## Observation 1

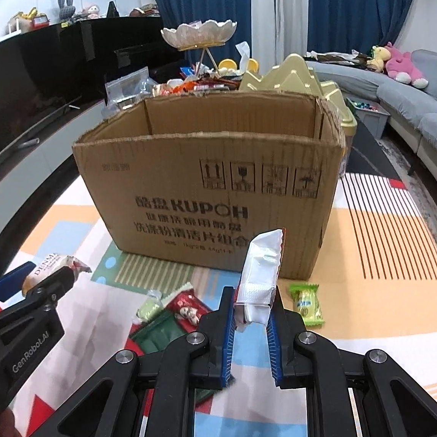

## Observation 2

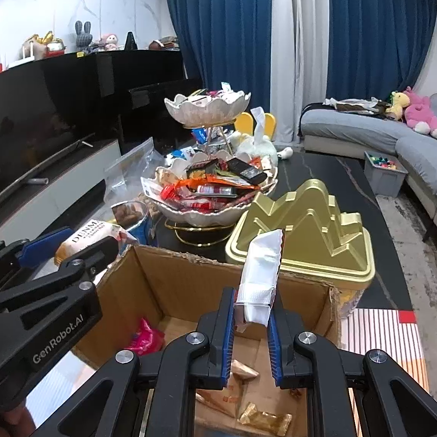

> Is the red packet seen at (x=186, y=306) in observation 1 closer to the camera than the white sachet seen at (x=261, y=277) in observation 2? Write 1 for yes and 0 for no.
0
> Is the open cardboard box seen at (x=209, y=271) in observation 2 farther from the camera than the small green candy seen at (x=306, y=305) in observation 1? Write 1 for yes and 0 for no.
1
